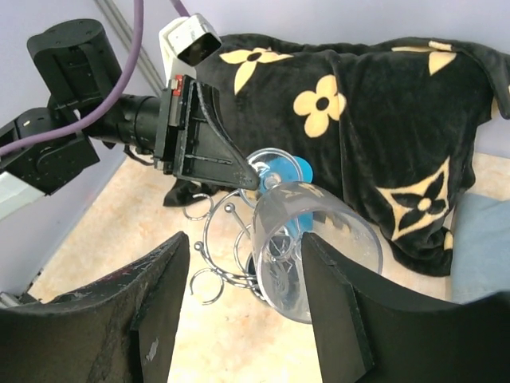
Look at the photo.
My fingers vs the black flowered blanket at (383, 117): how far apart, left to right (inches)?
right 8.6 inches
Along the line the hand is pointing, how far ahead of the fingertips does the black flowered blanket lie (inches)?
about 13.6 inches
